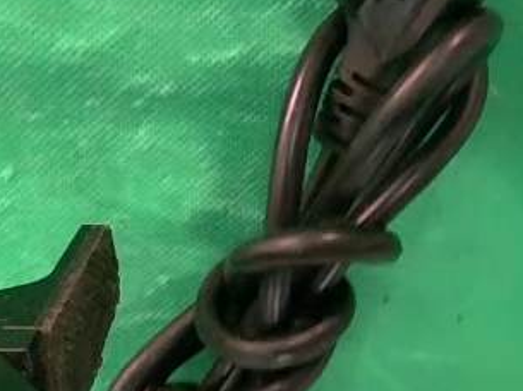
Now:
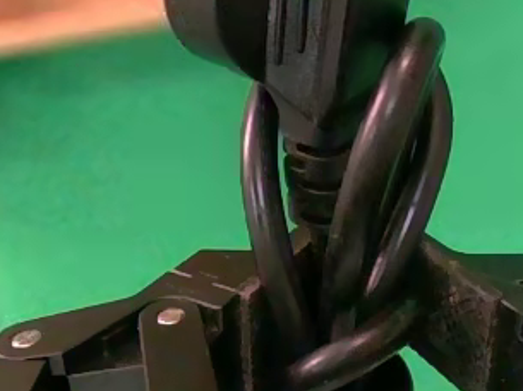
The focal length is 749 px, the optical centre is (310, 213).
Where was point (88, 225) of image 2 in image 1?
out of view
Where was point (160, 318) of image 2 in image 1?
on the gripper
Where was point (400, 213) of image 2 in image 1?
moved
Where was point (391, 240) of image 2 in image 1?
moved
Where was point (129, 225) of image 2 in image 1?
out of view
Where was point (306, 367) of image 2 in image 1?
moved
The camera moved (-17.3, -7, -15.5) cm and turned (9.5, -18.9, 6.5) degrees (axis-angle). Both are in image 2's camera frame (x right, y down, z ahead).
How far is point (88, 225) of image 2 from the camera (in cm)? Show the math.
In image 1: out of view, so can't triangulate
Estimated depth ≈ 37.7 cm
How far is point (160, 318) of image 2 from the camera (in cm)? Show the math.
In image 1: it moves with the camera, so can't triangulate
Estimated depth ≈ 12.0 cm
